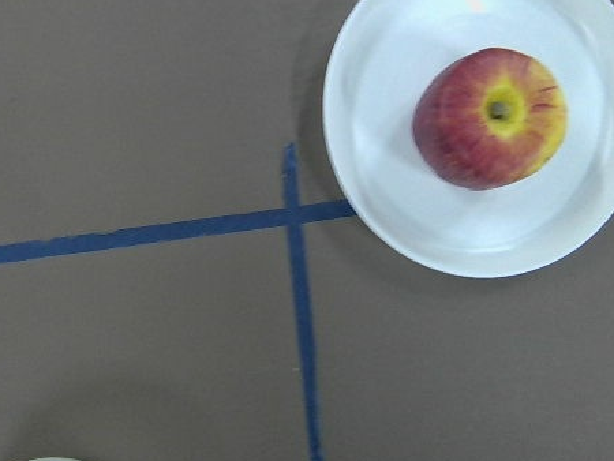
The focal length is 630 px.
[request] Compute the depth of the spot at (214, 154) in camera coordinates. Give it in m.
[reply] 0.342 meters
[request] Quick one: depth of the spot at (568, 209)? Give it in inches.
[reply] 14.4 inches
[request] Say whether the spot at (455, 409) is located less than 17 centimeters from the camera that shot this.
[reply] No
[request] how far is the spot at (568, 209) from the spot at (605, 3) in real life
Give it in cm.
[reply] 11.7 centimeters
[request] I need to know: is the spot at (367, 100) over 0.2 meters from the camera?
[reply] Yes
